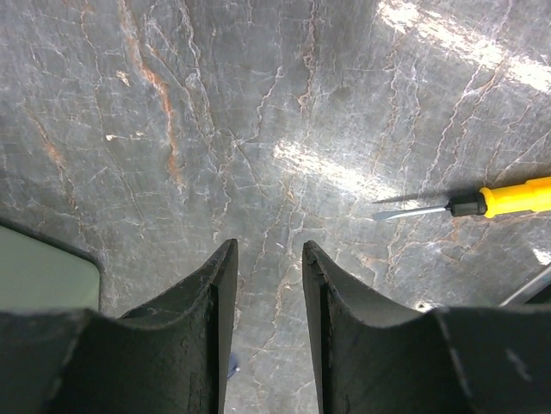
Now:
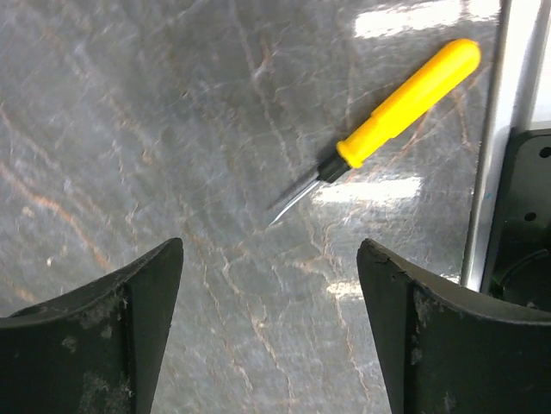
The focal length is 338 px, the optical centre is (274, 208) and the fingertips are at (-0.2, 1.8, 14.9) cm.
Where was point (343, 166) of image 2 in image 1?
[479, 211]
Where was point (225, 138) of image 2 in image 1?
[391, 128]
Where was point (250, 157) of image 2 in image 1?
[399, 156]
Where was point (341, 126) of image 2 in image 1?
[492, 175]
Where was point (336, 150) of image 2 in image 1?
[480, 193]
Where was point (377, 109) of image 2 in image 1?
[535, 180]
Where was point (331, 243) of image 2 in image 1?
[402, 254]
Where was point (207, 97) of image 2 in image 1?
[408, 84]
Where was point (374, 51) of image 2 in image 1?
out of view
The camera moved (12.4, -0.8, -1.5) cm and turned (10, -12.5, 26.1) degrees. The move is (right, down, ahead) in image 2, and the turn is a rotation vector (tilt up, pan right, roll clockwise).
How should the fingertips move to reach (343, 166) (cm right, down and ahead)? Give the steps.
Match in image 1: (479, 211)
Lens distortion: small
With the camera's turn undone = (479, 211) rotated by (-10, 12.5, -26.1) degrees = (582, 149)
Shift in x = 582 − 343 = 239 px
Pixels from centre = 582 − 274 = 308 px
Depth = (focal length × move right − pixels from centre × move ahead) / shift = (338 × 12.4 − 308 × (-1.5)) / 239 = (4191.2 − (-462)) / 239 = 4653.2 / 239 = 19.5 cm
Right of the camera = (x − centre x) × depth / focal length = (343 − 274) × 19.5 / 338 = 4.0 cm
Down from the camera = (y − centre y) × depth / focal length = (166 − 208) × 19.5 / 338 = -2.4 cm
Offset = (right, down, depth) − fingertips = (4.0, -2.4, 19.5) − (-0.2, 1.8, 14.9) = (4.2, -4.2, 4.6) cm
Would closing now pinch that exact spot? no
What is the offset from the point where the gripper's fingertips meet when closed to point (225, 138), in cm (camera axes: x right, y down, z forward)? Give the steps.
Match in image 1: (391, 128)
Lens distortion: small
With the camera's turn undone = (391, 128) rotated by (-10, 12.5, -26.1) degrees = (434, 120)
Shift in x = 434 − 225 = 209 px
Pixels from centre = 434 − 274 = 160 px
Depth = (focal length × move right − pixels from centre × move ahead) / shift = (338 × 12.4 − 160 × (-1.5)) / 209 = (4191.2 − (-240)) / 209 = 4431.2 / 209 = 21.2 cm
Right of the camera = (x − centre x) × depth / focal length = (225 − 274) × 21.2 / 338 = -3.1 cm
Down from the camera = (y − centre y) × depth / focal length = (138 − 208) × 21.2 / 338 = -4.4 cm
Offset = (right, down, depth) − fingertips = (-3.1, -4.4, 21.2) − (-0.2, 1.8, 14.9) = (-2.9, -6.2, 6.3) cm
Would closing now pinch that exact spot? no
